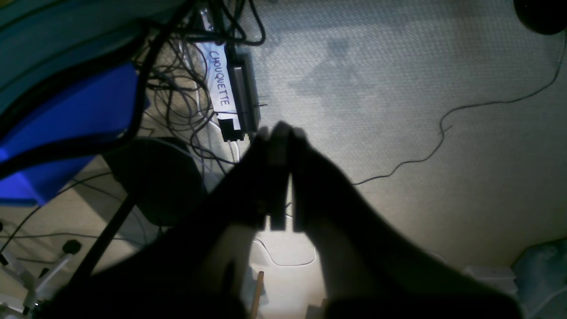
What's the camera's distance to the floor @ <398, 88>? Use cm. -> 64.2 cm
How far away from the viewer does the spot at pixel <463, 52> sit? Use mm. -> 588 mm
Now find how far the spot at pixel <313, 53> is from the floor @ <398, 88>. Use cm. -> 24.7 cm
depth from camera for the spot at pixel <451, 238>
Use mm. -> 1023 mm
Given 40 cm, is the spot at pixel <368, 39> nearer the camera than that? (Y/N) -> N
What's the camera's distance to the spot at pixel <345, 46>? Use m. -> 0.581 m
